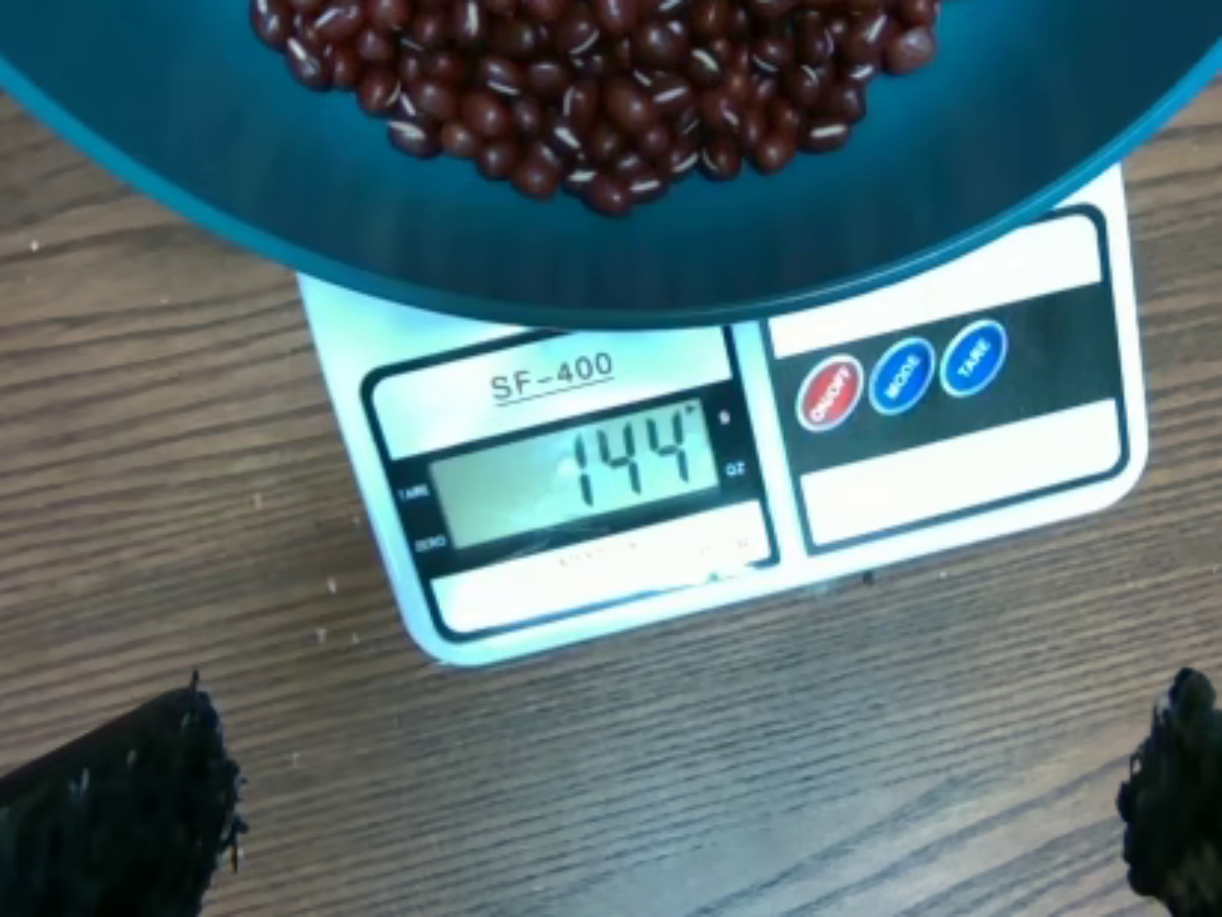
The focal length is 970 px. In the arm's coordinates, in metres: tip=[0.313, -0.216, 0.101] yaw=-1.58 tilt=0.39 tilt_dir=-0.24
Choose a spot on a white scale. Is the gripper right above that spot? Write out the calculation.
White scale: at (624, 479)
Going straight down, the gripper lands at: (656, 544)
Error right in the picture: about -0.007 m
Error up in the picture: about 0.013 m
Picture right, in the arm's axes = (cos(yaw), sin(yaw)) = (cos(-1.58), sin(-1.58)) = (-0.009, -1.000)
Picture up, in the arm's axes = (-sin(yaw), cos(yaw)) = (1.000, -0.009)
Move = error right * picture right + error up * picture up = -0.007 * (-0.009, -1.000) + 0.013 * (1.000, -0.009) = (0.013, 0.007) m
Goal = tip + move = (0.313, -0.216) + (0.013, 0.007) = (0.326, -0.209) m
Distance to move = sqrt(0.013^2 + 0.007^2) = 0.015 m
Lined up (within 0.02 m)? 0.015 < 0.02, so yes
